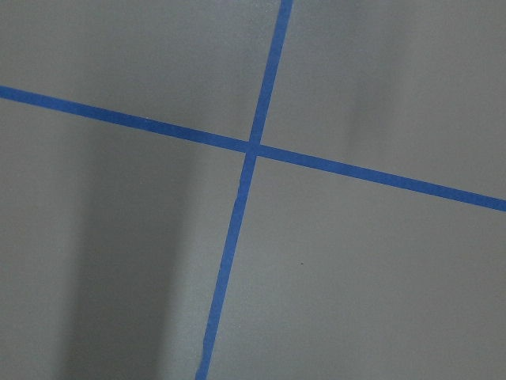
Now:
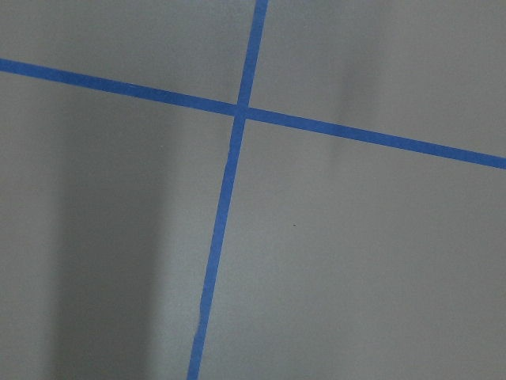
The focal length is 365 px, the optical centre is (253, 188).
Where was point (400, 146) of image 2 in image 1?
[411, 187]
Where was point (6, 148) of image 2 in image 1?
[21, 177]
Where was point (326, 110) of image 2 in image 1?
[337, 150]
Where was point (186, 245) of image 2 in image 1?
[193, 279]
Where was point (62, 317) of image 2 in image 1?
[66, 346]
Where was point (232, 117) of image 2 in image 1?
[244, 154]
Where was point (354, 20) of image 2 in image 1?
[368, 62]
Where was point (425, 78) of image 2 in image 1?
[438, 121]
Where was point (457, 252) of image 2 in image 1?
[467, 297]
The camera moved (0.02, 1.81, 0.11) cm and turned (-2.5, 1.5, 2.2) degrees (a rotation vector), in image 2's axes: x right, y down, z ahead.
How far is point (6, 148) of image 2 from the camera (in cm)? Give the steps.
In image 1: (21, 177)
Lens distortion: small
Without the rotation = (21, 177) rotated by (2.5, -1.5, -2.2) degrees = (6, 170)
Shift in y = 170 - 148 = 22 px
Pixels from centre = 170 - 188 = -18 px
Depth = (focal length * move down - pixels from centre * move ahead) / shift = (365 * 1.81 - (-18) * 0.11) / 22 = (660.65 - (-1.98)) / 22 = 662.63 / 22 = 30.1 cm
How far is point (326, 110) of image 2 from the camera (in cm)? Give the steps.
In image 1: (337, 150)
Lens distortion: small
Without the rotation = (337, 150) rotated by (2.5, -1.5, -2.2) degrees = (326, 131)
Shift in y = 131 - 110 = 21 px
Pixels from centre = 131 - 188 = -57 px
Depth = (focal length * move down - pixels from centre * move ahead) / shift = (365 * 1.81 - (-57) * 0.11) / 21 = (660.65 - (-6.27)) / 21 = 666.92 / 21 = 31.8 cm
